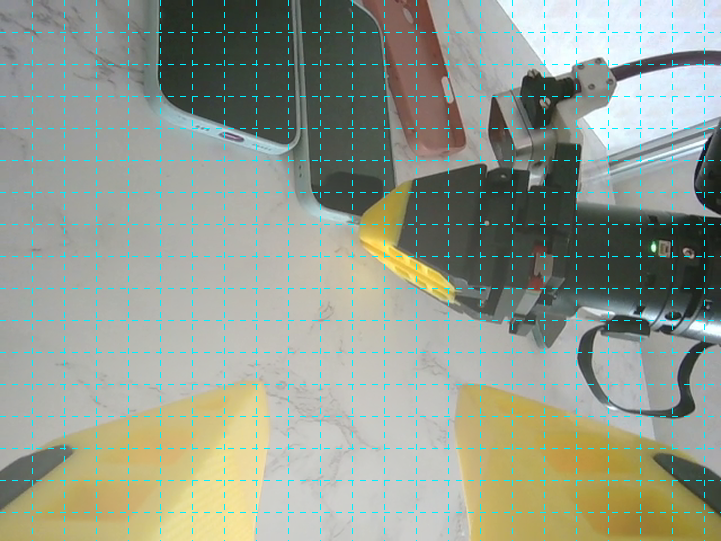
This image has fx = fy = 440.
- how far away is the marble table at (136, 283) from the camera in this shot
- 162mm
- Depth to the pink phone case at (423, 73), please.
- 348mm
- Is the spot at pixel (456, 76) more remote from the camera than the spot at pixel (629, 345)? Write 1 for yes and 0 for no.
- 0
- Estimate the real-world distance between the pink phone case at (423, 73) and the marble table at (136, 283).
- 279mm
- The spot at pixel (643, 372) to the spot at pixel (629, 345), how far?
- 72mm
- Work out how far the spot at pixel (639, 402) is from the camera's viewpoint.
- 608mm
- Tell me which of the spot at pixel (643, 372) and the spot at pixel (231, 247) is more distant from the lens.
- The spot at pixel (643, 372)
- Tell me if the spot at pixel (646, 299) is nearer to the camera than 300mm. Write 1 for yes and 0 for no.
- 1
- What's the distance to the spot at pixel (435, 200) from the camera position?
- 209mm
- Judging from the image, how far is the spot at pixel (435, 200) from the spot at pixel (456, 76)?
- 243mm
